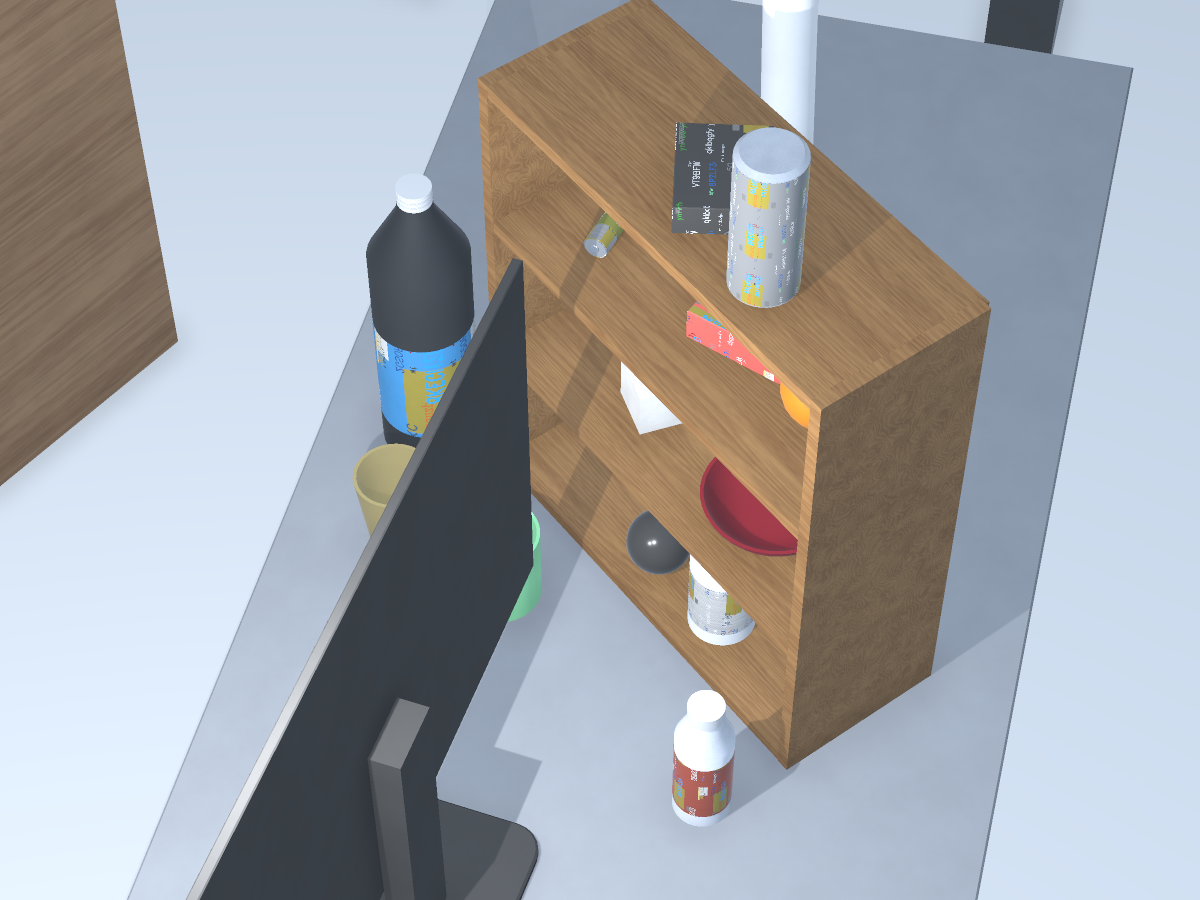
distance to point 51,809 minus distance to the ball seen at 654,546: 0.88 meters
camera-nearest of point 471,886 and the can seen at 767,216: the can seen at 767,216
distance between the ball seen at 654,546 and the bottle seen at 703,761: 0.24 meters
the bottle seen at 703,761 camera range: 2.14 meters
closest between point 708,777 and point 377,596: point 377,596
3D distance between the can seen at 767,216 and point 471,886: 0.63 meters
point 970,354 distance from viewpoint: 1.97 meters
